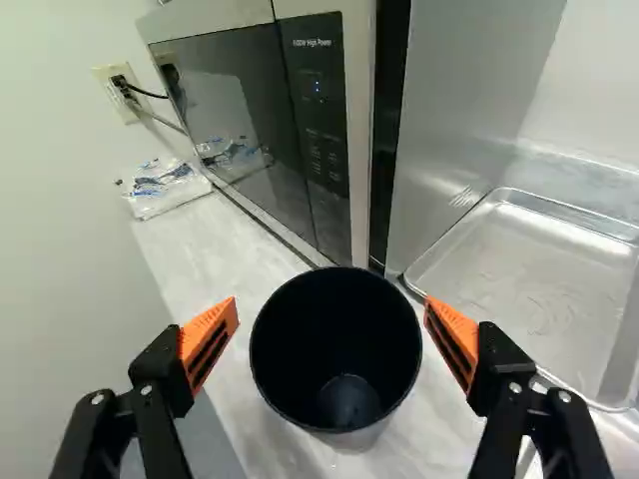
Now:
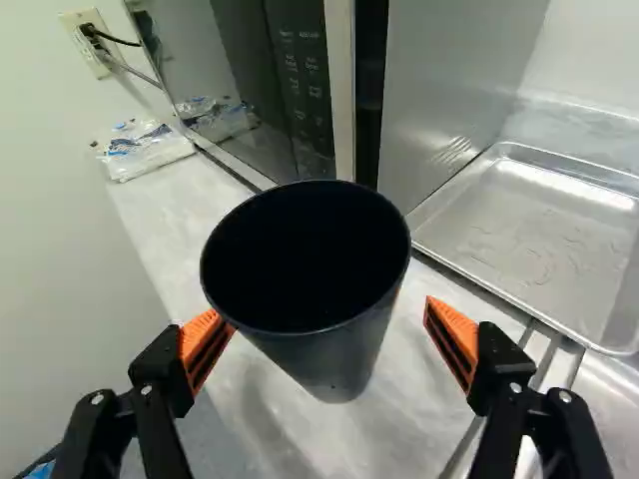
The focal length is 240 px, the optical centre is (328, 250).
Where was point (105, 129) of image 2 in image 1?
[129, 168]
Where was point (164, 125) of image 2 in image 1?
[184, 164]
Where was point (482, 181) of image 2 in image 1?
[484, 225]
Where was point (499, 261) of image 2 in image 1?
[501, 310]
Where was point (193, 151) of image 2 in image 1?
[211, 189]
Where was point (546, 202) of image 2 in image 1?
[545, 248]
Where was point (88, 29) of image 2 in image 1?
[119, 82]
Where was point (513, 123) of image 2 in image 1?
[511, 169]
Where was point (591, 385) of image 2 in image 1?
hidden
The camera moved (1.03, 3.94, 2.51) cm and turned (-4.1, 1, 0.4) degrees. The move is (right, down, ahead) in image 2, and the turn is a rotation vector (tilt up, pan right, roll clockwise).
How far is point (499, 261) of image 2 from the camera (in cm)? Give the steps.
Match in image 1: (501, 310)
Lens distortion: small
Without the rotation = (501, 310) rotated by (4.1, -1, -0.4) degrees = (493, 290)
Parallax in y = 290 - 261 = 29 px
Pixels from centre = 290 - 250 = 40 px
Depth = (focal length * move down - pixels from centre * move ahead) / parallax = (240 * 3.94 - 40 * 2.51) / 29 = (945.6 - 100.4) / 29 = 845.2 / 29 = 29.1 cm
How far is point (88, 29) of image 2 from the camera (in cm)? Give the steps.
Match in image 1: (119, 82)
Lens distortion: too large to triangulate
Depth by eye ~ 43.4 cm
